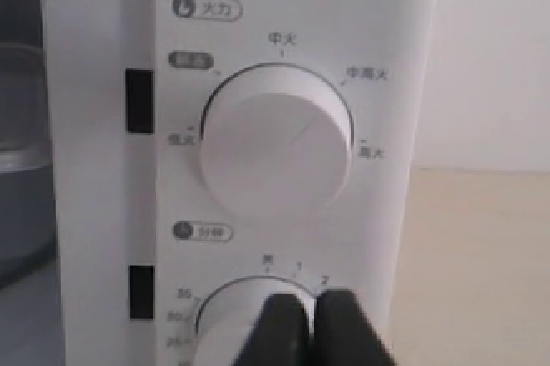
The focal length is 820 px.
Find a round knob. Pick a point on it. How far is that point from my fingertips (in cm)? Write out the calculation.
Where the fingertips would meet: at (307, 349), depth ≈ 12.0 cm
Round knob: at (275, 150), depth ≈ 23.2 cm
Forward = object depth − fingertip depth = 23.2 − 12.0 = 11.2 cm
Right of the fingertips ≈ -1.0 cm
Down from the fingertips ≈ -2.7 cm
Total distance = √(forward² + right² + down²) = √(11.2² + (-1.0)² + (-2.7)²) = 11.6 cm
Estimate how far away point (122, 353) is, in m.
0.33
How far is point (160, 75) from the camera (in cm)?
23.8
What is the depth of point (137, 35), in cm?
26.5
